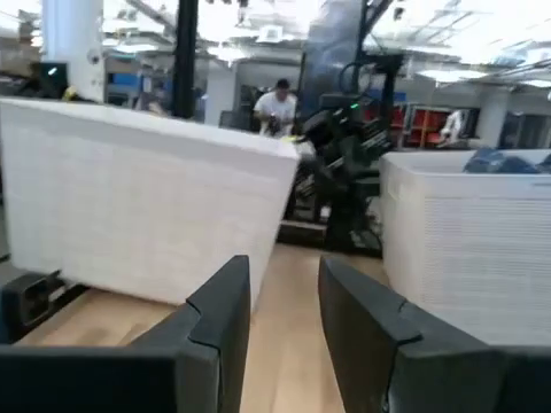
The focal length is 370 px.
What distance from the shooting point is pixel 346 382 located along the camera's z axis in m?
0.081

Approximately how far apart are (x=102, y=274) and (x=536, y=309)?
1.726 ft

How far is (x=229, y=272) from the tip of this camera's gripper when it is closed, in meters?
0.025

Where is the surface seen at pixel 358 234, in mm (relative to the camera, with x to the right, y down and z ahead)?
(172, 59, 792)

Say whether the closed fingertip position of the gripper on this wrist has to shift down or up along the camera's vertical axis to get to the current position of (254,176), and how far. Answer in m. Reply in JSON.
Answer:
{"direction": "up", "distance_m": 0.052}

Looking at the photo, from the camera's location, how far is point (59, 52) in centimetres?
353.1

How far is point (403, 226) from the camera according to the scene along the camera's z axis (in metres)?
0.499

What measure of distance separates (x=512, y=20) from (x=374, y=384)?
19.394ft

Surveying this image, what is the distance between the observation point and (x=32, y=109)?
406 mm

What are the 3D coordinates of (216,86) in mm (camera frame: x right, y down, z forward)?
(-838, -1686, 5177)

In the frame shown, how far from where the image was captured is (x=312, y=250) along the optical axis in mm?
774

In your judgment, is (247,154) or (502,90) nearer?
(247,154)

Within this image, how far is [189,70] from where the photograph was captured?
2.487 feet

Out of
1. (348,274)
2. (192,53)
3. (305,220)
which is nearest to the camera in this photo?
(348,274)

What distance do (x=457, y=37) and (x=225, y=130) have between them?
5.242 metres

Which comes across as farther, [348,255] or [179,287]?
[348,255]

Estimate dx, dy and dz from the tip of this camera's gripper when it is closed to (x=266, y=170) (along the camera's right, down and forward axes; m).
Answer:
(-0.012, -0.058, 0.288)

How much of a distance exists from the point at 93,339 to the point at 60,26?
4.137m

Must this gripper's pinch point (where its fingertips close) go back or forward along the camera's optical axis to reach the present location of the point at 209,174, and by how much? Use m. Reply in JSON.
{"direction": "forward", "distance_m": 0.293}

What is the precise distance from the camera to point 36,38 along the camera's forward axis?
3.509 metres

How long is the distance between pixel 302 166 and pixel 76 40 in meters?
3.965

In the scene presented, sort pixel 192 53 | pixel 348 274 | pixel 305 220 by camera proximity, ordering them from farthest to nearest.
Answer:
pixel 305 220
pixel 192 53
pixel 348 274

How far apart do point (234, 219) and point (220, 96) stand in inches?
199.32

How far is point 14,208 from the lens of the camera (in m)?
0.441

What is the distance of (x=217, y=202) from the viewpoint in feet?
1.345

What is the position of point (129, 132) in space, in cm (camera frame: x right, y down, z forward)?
(-16.3, -8.2, 40.0)

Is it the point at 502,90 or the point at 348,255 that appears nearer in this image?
the point at 348,255
